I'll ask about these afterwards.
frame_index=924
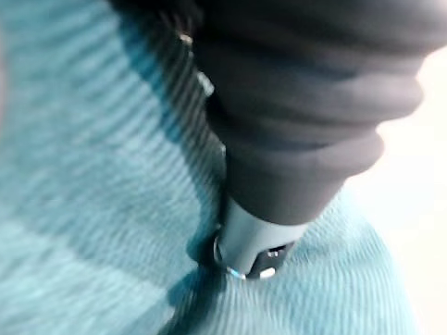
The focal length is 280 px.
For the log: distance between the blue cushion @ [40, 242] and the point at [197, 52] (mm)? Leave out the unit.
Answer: 59
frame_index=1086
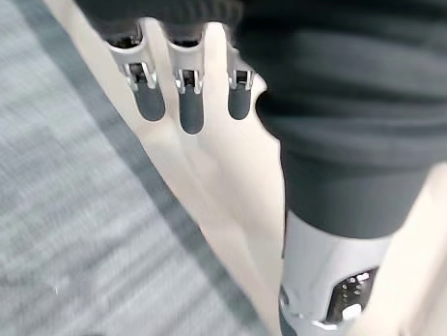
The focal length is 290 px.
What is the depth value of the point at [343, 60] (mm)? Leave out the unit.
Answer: 49
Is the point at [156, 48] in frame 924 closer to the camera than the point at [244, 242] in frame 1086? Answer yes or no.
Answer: yes
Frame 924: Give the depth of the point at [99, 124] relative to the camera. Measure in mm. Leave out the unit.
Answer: 68
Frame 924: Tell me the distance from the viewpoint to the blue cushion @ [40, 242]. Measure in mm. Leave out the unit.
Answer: 61
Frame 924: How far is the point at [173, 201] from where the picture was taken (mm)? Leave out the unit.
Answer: 82
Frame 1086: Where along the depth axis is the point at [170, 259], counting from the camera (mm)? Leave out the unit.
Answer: 629
